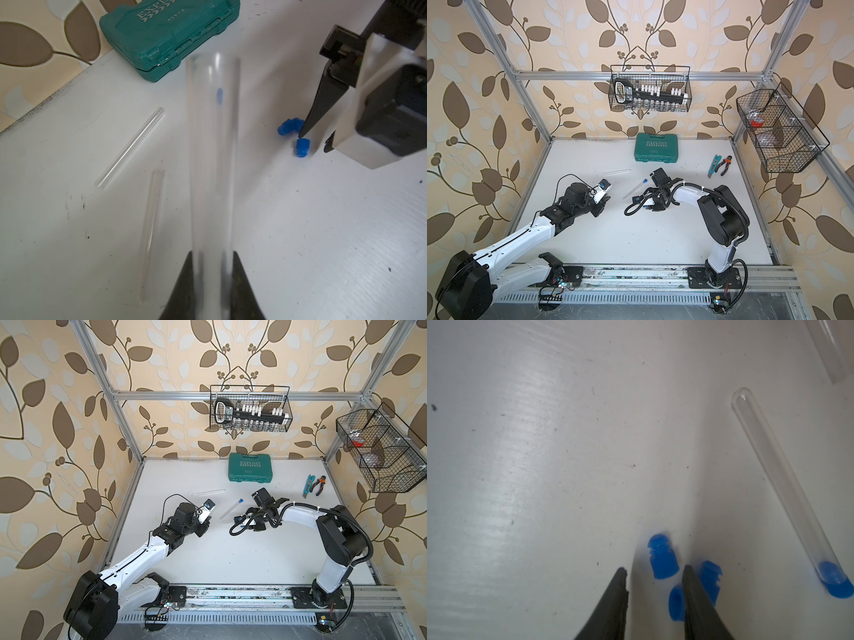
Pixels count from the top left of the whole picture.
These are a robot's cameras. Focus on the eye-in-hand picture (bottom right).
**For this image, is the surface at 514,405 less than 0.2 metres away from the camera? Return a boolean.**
true

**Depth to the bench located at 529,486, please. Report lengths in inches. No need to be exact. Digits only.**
4

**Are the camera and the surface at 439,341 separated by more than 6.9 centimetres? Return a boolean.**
true

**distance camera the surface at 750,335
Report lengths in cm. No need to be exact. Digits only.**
13

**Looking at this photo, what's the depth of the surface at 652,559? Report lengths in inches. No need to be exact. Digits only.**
4

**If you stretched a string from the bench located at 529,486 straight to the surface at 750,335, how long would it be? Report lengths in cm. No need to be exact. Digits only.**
18

